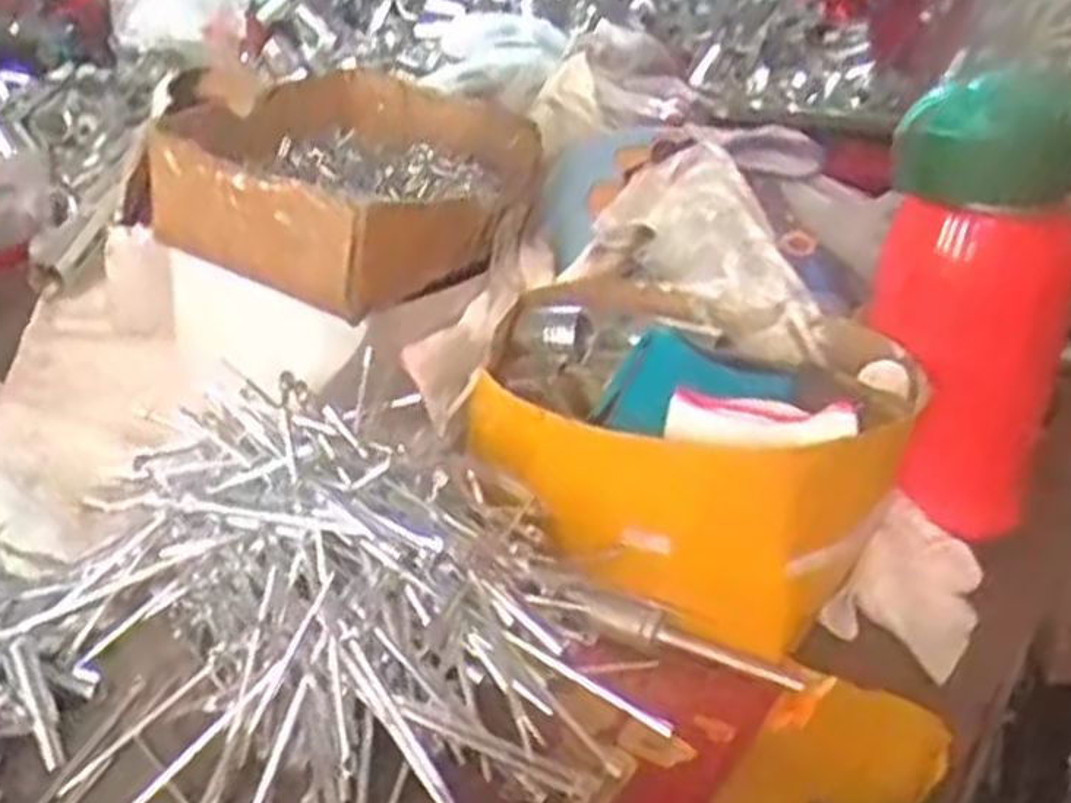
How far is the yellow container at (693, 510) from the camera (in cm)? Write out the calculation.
Opposite edges: (463, 422), (914, 426)
True size: about 20.1 cm
Apparent size = sqrt((914 - 463)^2 + (426 - 422)^2) = 451 px
Focal length: about 1120 px
Distance from the camera = focal length * true size / apparent size = 1120 * 20.1 / 451 = 49.9 cm
